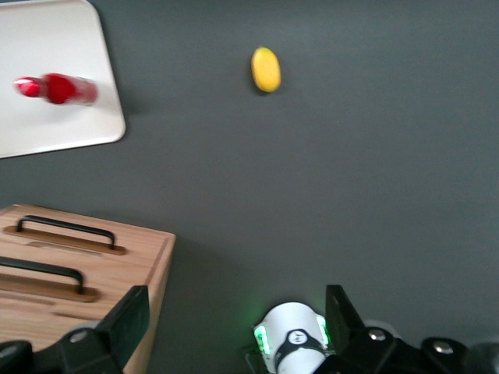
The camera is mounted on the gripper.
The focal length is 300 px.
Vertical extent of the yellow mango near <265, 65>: 4.2 centimeters.
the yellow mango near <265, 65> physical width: 5.3 centimeters.
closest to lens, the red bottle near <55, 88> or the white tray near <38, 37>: The red bottle.
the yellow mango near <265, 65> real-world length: 8.2 centimeters.
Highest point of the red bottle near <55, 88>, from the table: 17.4 centimeters.
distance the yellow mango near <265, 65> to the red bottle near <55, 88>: 35.6 centimeters.
